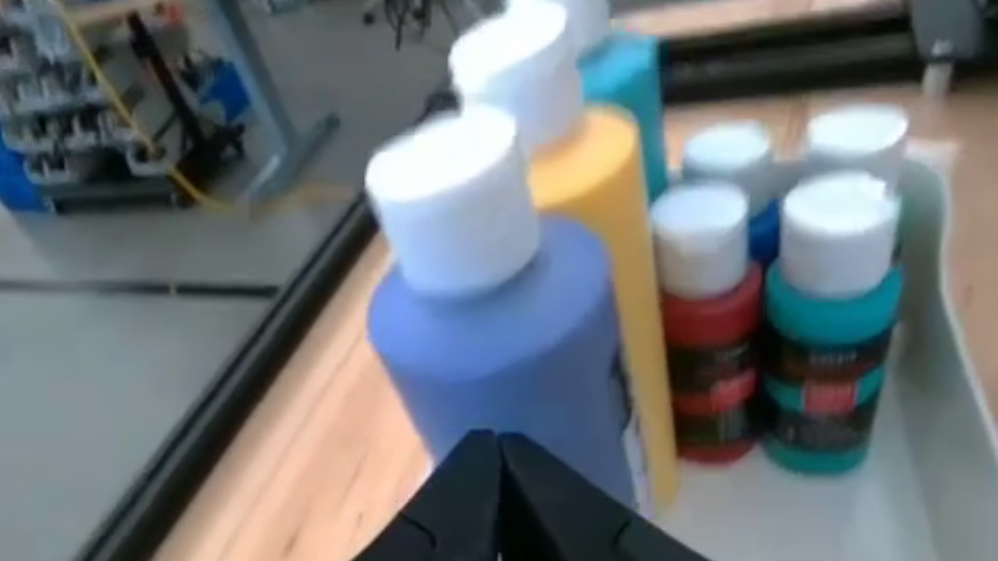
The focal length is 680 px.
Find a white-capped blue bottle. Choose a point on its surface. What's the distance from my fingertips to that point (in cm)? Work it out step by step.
Where the fingertips would meet: pixel (499, 468), depth ~ 11.0 cm
White-capped blue bottle: pixel (494, 332), depth ~ 11.9 cm
Forward = object depth - fingertip depth = 11.9 - 11.0 = 0.9 cm
Right of the fingertips ~ 0.0 cm
Down from the fingertips ~ -2.2 cm
Straight-line distance = sqrt(forward**2 + right**2 + down**2) = sqrt(0.9**2 + 0.0**2 + (-2.2)**2) = 2.4 cm
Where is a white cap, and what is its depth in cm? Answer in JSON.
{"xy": [446, 174], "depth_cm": 11.0}
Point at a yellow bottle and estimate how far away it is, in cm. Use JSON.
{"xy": [511, 55], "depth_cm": 14.6}
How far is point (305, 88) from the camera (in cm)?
338.1
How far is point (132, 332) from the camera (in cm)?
214.1
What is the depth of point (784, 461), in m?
0.231
